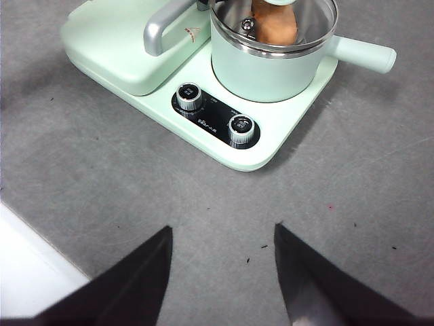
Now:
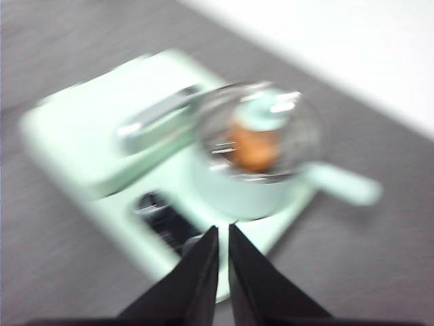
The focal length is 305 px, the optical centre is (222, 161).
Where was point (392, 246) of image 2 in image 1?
[413, 114]
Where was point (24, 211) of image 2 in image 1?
[80, 119]
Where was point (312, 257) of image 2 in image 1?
[336, 130]
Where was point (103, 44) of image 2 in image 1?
out of view
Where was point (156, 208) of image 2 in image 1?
[194, 97]
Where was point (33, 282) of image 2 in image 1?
[103, 170]
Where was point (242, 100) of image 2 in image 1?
out of view
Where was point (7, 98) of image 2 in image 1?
[35, 23]
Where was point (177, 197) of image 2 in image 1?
[209, 88]
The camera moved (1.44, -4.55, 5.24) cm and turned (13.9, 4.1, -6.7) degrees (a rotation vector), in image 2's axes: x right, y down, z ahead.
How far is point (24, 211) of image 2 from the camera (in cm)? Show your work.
Same point in image 1: (80, 119)
Lens distortion: small
Corrected for the turn = (80, 119) rotated by (-13.9, -4.1, 6.7) degrees = (56, 175)
Parallax in y = 175 - 211 = -36 px
Pixels from centre = 175 - 161 = 14 px
Depth = (focal length * move down - pixels from centre * move ahead) / parallax = (305 * (-4.55) - 14 * 5.24) / (-36) = (-1387.75 - 73.36) / (-36) = -1461.11 / (-36) = 40.6 cm
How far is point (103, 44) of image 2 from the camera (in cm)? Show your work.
Same point in image 1: out of view, so can't triangulate
Depth by eye: about 68.3 cm
